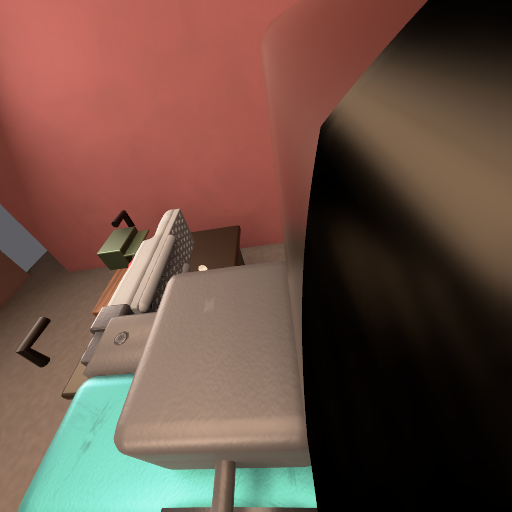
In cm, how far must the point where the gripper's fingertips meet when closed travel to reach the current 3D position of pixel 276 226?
201.3

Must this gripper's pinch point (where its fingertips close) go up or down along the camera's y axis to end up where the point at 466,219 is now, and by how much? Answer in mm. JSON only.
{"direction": "down", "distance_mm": 17}

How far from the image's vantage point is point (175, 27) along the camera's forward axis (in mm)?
1283

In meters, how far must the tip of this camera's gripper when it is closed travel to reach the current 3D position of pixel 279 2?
1.638

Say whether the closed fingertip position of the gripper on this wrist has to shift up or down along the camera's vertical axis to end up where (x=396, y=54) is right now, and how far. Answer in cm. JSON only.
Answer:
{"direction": "up", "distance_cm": 5.7}

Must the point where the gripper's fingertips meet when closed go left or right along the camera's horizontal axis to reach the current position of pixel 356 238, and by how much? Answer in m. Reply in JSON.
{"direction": "right", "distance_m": 0.025}

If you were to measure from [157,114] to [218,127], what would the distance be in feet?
1.278

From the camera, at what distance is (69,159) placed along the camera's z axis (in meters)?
1.758

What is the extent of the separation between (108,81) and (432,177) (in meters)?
1.937

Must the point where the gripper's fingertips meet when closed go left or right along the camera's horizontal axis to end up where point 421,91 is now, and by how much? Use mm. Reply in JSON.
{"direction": "right", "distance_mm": 57}

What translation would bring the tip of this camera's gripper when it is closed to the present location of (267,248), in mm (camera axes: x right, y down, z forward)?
(104, -43, 2097)

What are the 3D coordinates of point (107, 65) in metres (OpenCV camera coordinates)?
(-0.847, -1.087, 1.392)

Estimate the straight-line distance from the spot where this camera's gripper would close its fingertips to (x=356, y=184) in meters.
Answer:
0.075

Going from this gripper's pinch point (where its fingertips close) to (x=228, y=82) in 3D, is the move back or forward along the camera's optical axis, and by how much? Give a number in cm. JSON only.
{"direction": "forward", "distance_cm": 128.7}

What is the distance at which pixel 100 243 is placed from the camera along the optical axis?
229.2 centimetres

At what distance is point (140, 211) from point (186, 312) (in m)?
2.251

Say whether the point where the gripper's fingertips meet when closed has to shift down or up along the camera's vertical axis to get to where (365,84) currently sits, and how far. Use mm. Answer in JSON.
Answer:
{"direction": "up", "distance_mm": 65}

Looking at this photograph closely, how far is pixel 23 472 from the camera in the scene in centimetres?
129.5

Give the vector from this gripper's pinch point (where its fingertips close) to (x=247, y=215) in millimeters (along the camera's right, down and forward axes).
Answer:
(-74, -318, 1916)

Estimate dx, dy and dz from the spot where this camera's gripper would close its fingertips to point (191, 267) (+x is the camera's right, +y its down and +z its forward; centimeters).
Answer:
(-36.7, 9.1, 122.4)
